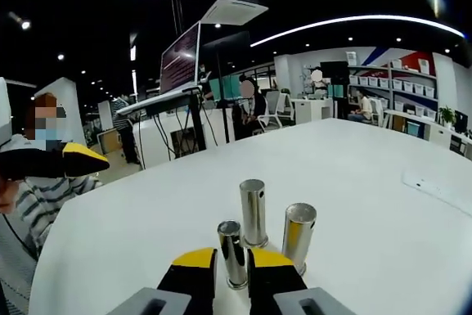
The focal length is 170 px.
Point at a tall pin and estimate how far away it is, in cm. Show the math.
Pixel: (253, 211)
Edges: (243, 214), (264, 212)
Size in the image = √((264 − 243)² + (214 − 212)²) = 21 px
True size ≈ 1.7 cm
Depth = focal length × true size ÷ size in the image = 170 × 1.7 ÷ 21 = 13.8 cm
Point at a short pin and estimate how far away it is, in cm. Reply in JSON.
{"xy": [232, 254], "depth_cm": 9.8}
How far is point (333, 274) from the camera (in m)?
0.101
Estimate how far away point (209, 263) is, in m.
0.084
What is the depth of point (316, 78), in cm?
327.2
